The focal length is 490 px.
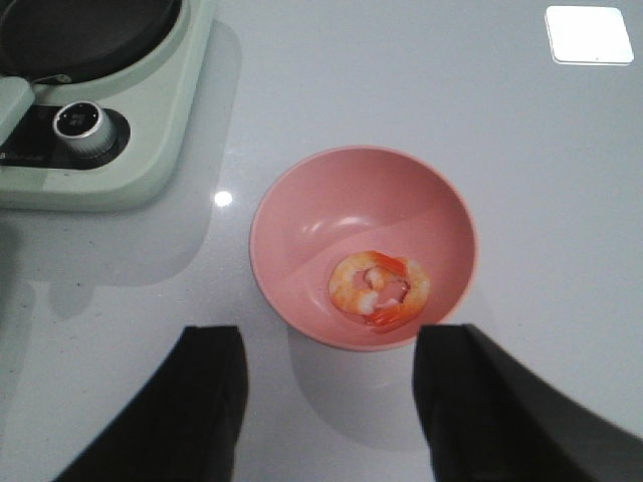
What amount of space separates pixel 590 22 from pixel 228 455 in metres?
0.504

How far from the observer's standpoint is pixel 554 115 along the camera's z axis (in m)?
0.406

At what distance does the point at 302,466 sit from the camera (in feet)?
0.956

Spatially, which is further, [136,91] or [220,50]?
[220,50]

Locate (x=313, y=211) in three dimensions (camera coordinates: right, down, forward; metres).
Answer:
(-0.003, -0.012, 0.338)

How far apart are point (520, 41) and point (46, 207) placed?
411mm

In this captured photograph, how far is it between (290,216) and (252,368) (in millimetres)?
101

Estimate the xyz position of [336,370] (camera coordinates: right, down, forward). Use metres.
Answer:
(0.011, 0.090, 0.316)

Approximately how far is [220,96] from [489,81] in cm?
23.1

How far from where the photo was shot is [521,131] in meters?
0.400

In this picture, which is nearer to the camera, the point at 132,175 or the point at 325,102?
the point at 132,175

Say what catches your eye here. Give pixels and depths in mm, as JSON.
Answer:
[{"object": "pink bowl", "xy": [302, 201], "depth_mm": 329}, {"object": "shrimp", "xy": [379, 284], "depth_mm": 322}]

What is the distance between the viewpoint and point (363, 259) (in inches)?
13.10

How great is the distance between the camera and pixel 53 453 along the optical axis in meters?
0.299

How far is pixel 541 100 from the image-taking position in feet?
1.358

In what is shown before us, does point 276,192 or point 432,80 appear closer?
point 276,192

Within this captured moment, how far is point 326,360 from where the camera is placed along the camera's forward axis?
31.9cm

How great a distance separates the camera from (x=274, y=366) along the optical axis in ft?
1.047
